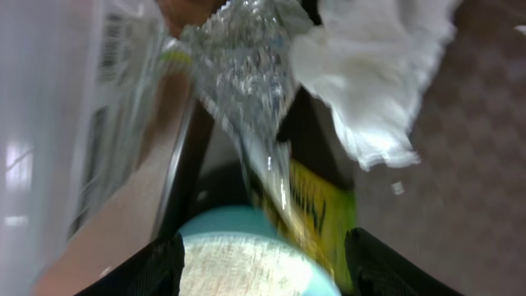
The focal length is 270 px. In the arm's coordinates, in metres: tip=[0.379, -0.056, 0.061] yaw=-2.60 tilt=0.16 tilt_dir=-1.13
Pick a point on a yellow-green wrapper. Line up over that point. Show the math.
Yellow-green wrapper: pixel (308, 209)
Where the gripper would land: (261, 172)
Offset right in the image ≈ 0.022 m
Offset up in the image ≈ -0.004 m
Image right, in the arm's axes = (cos(yaw), sin(yaw)) = (cos(-2.60), sin(-2.60)) = (-0.857, -0.516)
Image up, in the arm's axes = (-sin(yaw), cos(yaw)) = (0.516, -0.857)
Move = offset right × image right + offset up × image up = 0.022 × (-0.857, -0.516) + (-0.004) × (0.516, -0.857) = (-0.021, -0.008) m
New position = tip + move = (0.379, -0.056) + (-0.021, -0.008) = (0.358, -0.064) m
Distance to move = √((-0.021)² + (-0.008)²) = 0.022 m
Already lined up (within 0.02 m)? 0.022 ≥ 0.02, so no
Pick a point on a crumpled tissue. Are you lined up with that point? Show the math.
Crumpled tissue: pixel (371, 67)
Where the gripper would land: (261, 172)
Offset right in the image ≈ 0.050 m
Offset up in the image ≈ 0.061 m
Image right, in the arm's axes = (cos(yaw), sin(yaw)) = (cos(-2.60), sin(-2.60)) = (-0.857, -0.516)
Image up, in the arm's axes = (-sin(yaw), cos(yaw)) = (0.516, -0.857)
Move = offset right × image right + offset up × image up = 0.050 × (-0.857, -0.516) + 0.061 × (0.516, -0.857) = (-0.011, -0.078) m
New position = tip + move = (0.379, -0.056) + (-0.011, -0.078) = (0.368, -0.134) m
Distance to move = √((-0.011)² + (-0.078)²) = 0.079 m
Lined up (within 0.02 m)? 0.079 ≥ 0.02, so no
